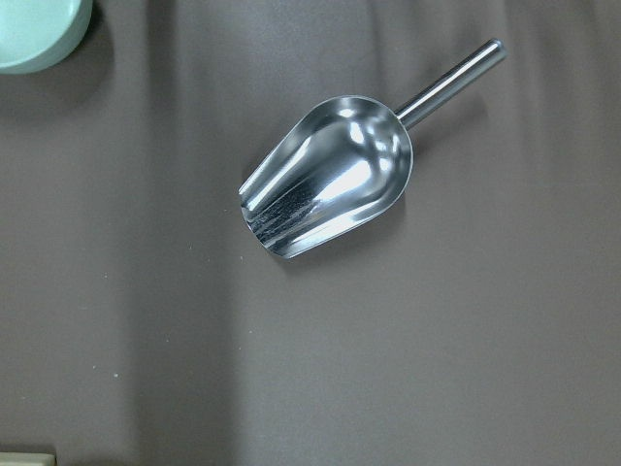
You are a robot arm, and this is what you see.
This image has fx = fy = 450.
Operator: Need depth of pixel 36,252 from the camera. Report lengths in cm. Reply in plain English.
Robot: Pixel 36,252 has a depth from the camera of 38.1 cm.
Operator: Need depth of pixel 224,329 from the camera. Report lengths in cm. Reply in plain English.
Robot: Pixel 224,329 has a depth from the camera of 38.0 cm.
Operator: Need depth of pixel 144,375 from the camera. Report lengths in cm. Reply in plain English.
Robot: Pixel 144,375 has a depth from the camera of 37.7 cm.
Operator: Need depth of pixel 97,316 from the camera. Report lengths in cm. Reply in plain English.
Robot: Pixel 97,316 has a depth from the camera of 37.9 cm.
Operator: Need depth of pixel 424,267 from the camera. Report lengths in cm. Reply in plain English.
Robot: Pixel 424,267 has a depth from the camera of 38.3 cm.
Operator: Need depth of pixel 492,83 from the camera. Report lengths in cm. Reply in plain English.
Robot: Pixel 492,83 has a depth from the camera of 39.0 cm.
